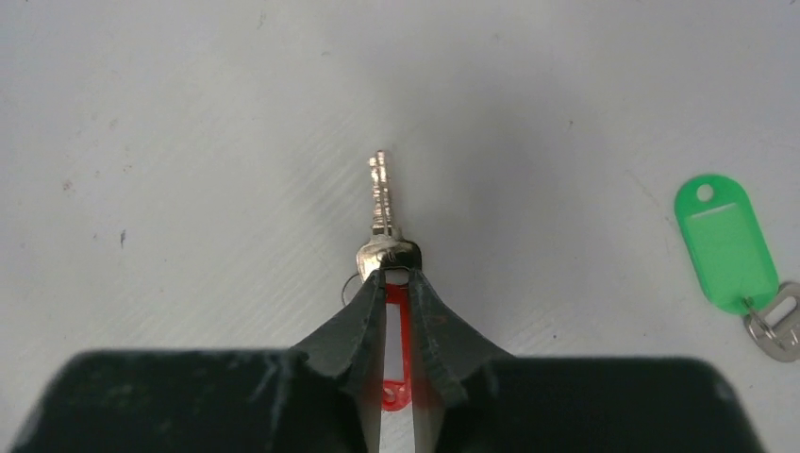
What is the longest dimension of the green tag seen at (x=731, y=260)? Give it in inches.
It measures roughly 1.7 inches.
